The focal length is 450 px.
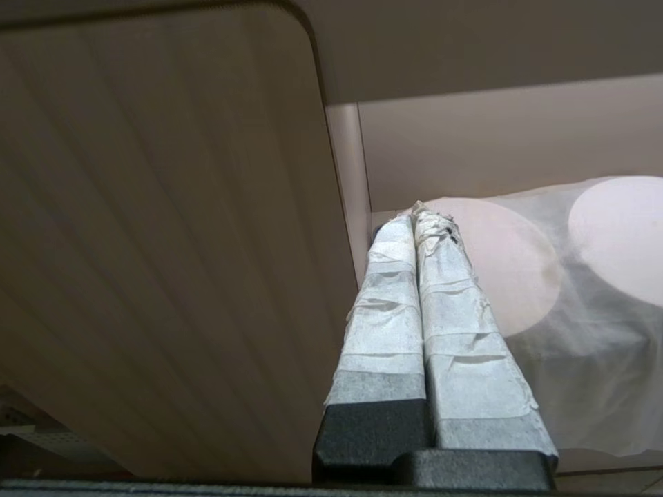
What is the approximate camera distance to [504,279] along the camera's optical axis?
52.6 centimetres

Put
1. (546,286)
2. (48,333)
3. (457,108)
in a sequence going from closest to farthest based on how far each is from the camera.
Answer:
(48,333) < (546,286) < (457,108)

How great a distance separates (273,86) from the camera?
0.242 m

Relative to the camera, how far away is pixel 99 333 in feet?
1.418

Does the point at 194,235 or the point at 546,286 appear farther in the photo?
the point at 546,286

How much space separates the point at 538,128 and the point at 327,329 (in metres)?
0.495

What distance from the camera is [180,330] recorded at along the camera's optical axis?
42.2cm

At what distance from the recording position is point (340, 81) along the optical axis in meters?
0.250

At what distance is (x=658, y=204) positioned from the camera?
554mm

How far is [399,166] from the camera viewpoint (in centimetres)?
71.0

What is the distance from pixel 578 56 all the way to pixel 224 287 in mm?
297

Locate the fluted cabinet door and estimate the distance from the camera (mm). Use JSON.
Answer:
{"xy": [127, 227], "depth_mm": 324}

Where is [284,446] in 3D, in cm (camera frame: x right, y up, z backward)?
(-6.6, -28.6, -64.1)

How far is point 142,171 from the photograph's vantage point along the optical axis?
287 millimetres

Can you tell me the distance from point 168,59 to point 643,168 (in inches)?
30.34

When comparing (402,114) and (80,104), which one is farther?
(402,114)

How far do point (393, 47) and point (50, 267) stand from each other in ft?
1.005

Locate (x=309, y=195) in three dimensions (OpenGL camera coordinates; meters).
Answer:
(-0.013, 0.035, -0.294)
